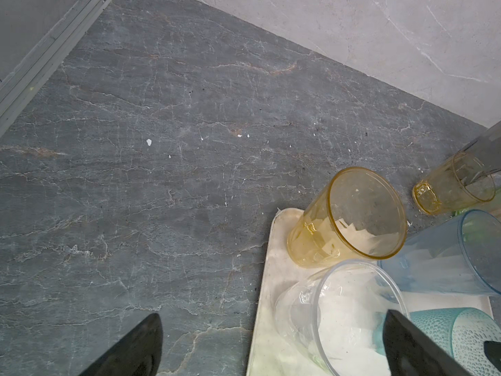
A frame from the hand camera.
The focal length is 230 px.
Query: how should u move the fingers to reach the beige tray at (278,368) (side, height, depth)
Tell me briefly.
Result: That's 0.5 cm to the right, 19.5 cm down and 9.2 cm forward.
